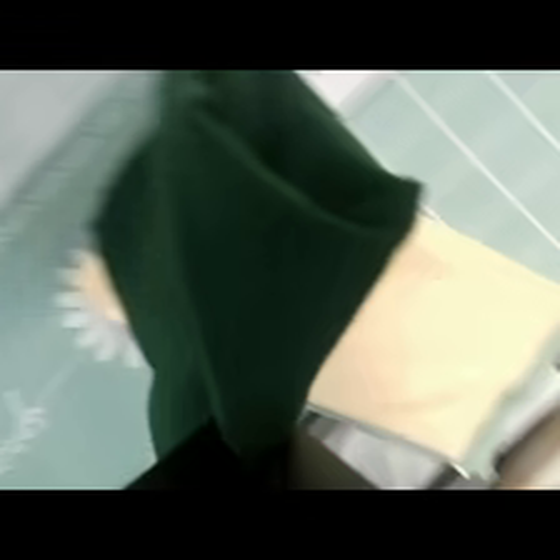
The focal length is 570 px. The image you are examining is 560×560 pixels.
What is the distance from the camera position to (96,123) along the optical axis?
0.476m

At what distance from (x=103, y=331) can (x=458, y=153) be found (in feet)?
1.108

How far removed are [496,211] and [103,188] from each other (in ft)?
1.090

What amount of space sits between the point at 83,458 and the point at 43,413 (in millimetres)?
55

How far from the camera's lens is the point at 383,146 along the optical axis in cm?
47.5

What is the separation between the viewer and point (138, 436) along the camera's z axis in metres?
0.521

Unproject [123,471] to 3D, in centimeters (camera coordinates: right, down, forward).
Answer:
(-11.0, 14.8, 52.8)

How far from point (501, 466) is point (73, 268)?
0.423 meters

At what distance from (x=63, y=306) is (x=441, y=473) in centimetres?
37.3

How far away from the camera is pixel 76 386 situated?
0.514 metres

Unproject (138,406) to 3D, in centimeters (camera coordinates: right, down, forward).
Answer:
(-9.4, 8.6, 51.6)

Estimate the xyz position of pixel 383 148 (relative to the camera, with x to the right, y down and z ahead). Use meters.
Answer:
(0.117, -0.135, 0.475)

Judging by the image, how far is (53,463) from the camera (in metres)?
0.526

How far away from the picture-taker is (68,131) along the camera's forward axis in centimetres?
48.1

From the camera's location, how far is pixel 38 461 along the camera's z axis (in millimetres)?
526

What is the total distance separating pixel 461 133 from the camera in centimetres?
47.4

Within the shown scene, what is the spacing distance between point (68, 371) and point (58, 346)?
24 millimetres

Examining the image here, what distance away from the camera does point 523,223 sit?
1.595 feet
